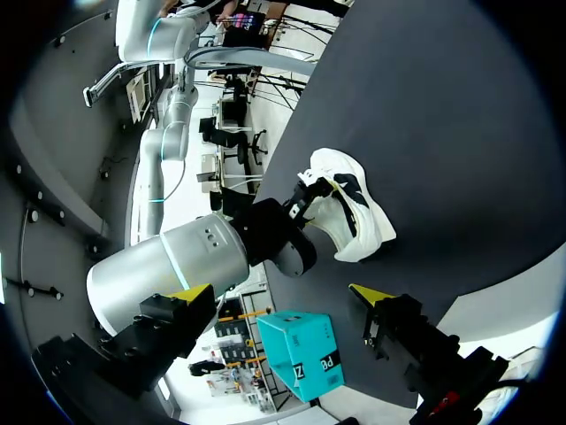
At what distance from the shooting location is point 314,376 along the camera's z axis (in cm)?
40.8

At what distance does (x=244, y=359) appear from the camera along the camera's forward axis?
2.21 meters

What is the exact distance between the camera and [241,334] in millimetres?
2439

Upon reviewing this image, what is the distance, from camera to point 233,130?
3996mm

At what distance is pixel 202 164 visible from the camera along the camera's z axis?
3781mm

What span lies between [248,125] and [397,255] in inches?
187.56

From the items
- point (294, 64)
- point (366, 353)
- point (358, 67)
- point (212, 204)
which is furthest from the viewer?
point (212, 204)

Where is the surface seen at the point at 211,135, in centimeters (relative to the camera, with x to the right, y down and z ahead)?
(-126.7, -149.8, 301.4)

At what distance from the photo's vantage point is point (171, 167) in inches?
139.09

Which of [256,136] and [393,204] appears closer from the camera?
[393,204]

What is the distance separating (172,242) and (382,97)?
16.62 inches

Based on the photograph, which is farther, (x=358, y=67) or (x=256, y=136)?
(x=256, y=136)

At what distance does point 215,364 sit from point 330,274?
8.243ft

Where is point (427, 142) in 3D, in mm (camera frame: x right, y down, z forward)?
(238, -120, 216)

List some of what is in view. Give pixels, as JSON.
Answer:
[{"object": "shoe", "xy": [349, 213]}]

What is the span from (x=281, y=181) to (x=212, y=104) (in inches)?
200.97

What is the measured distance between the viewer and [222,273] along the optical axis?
180mm

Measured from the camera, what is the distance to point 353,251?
29.2 centimetres
